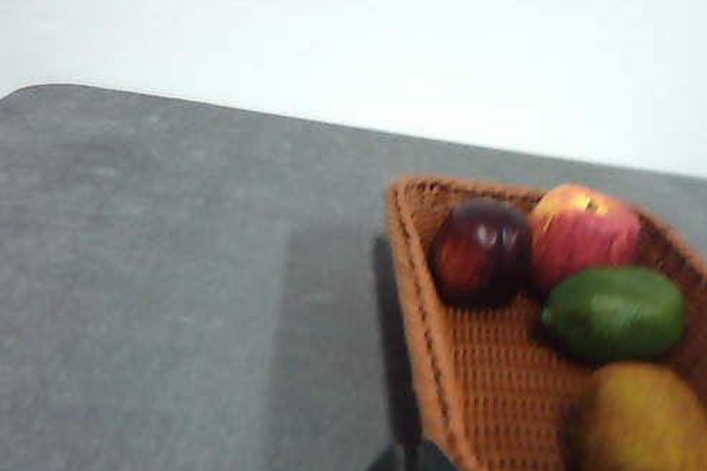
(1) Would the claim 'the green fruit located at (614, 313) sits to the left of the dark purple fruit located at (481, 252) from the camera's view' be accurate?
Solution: no
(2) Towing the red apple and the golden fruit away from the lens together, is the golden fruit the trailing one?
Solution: yes
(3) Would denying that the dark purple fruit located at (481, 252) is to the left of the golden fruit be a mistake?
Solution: yes
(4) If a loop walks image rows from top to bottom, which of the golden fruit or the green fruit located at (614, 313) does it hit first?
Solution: the green fruit
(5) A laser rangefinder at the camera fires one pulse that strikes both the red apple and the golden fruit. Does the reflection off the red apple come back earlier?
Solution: no
